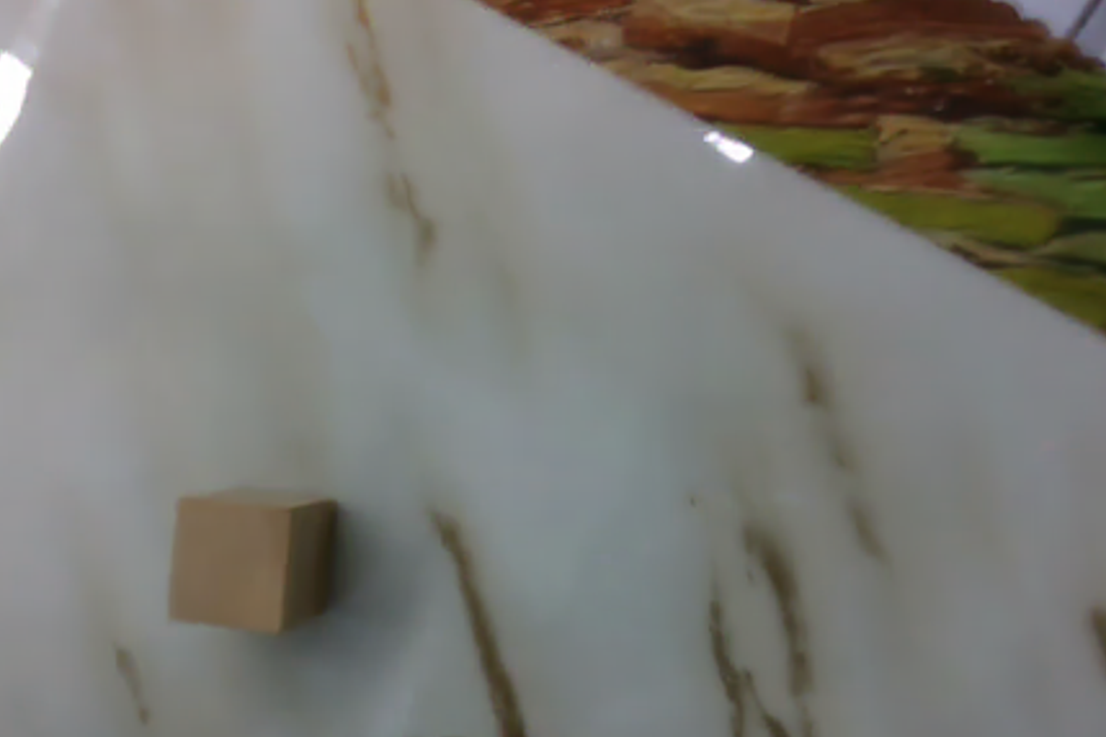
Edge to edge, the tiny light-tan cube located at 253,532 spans 4.0 cm.
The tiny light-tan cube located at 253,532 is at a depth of 27.7 cm.
